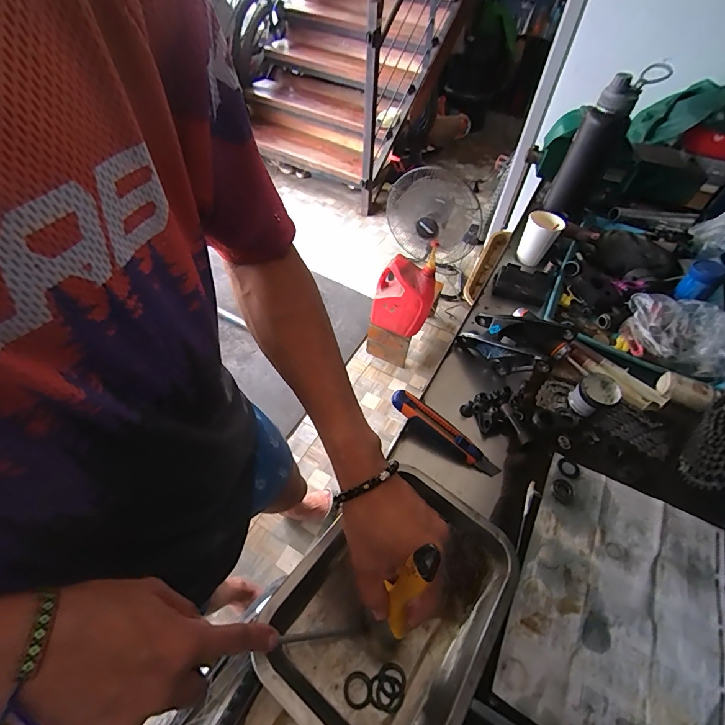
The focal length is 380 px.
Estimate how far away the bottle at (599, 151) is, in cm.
84.1
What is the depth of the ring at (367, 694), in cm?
35.3
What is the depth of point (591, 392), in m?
0.547
